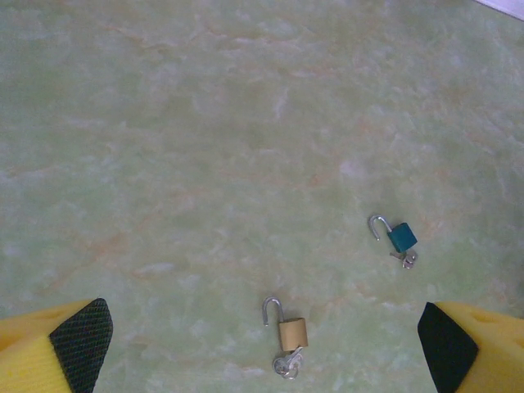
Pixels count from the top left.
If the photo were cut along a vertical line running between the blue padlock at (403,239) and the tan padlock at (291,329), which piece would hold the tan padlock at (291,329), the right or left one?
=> left
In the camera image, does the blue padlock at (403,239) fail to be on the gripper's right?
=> no
